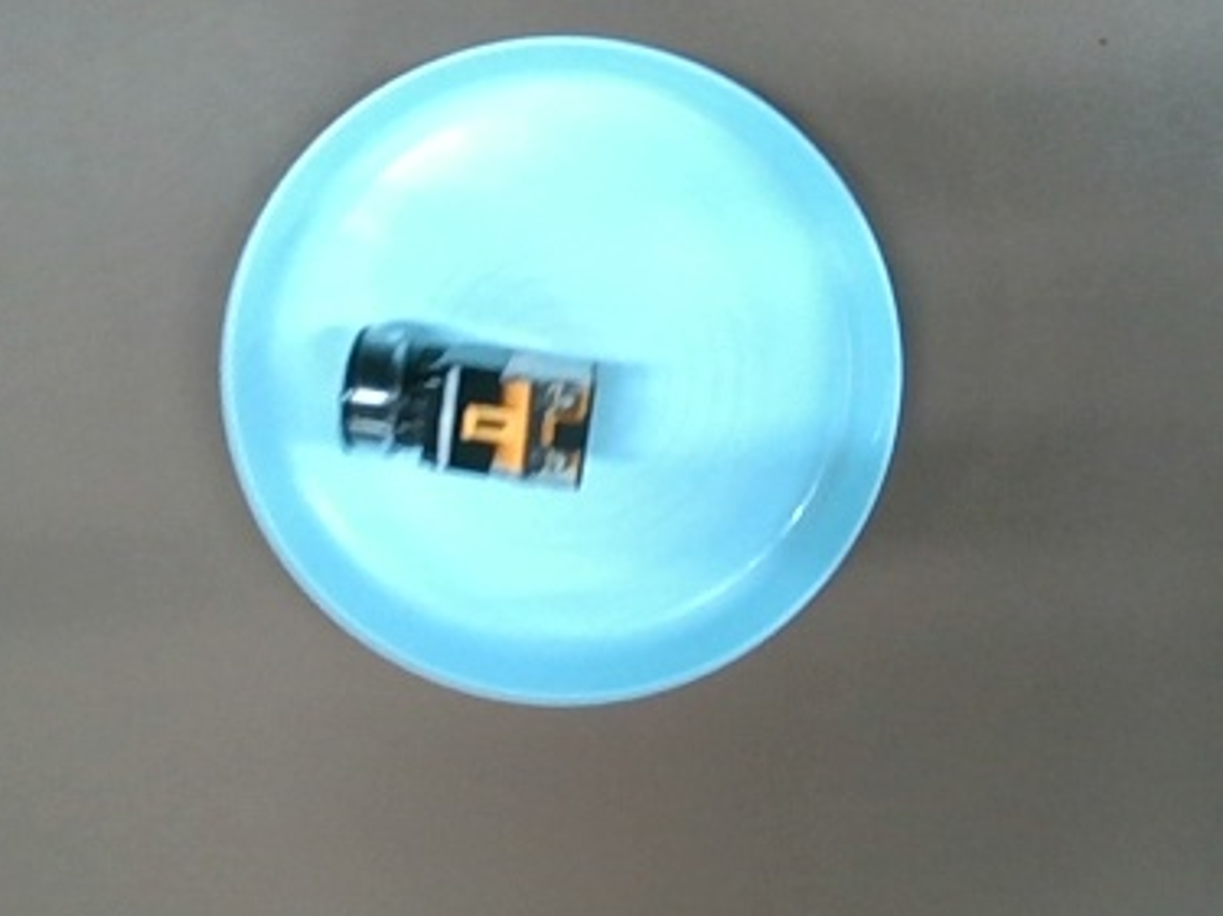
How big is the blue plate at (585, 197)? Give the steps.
True span ≈ 18.6 cm
Opposite edges: (223, 371), (901, 371)
Span in the image = 901 − 223 = 678 px
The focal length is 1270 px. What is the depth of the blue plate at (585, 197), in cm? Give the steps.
Distance = focal length × true span / span in the image = 1270 × 18.6 / 678 = 34.8 cm
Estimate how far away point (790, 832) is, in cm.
41.4
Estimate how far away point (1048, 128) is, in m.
0.344
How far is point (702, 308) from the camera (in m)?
0.353
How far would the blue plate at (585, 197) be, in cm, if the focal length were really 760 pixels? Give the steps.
Distance = focal length × true span / span in the image = 760 × 18.6 / 678 = 20.8 cm
